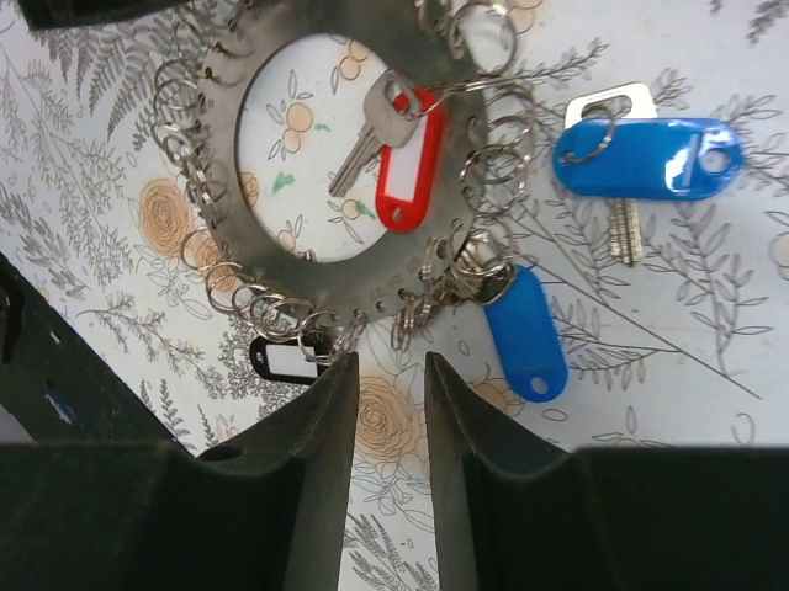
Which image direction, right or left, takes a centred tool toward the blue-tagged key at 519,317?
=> Right.
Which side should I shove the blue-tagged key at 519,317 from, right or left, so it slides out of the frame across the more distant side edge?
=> Right.
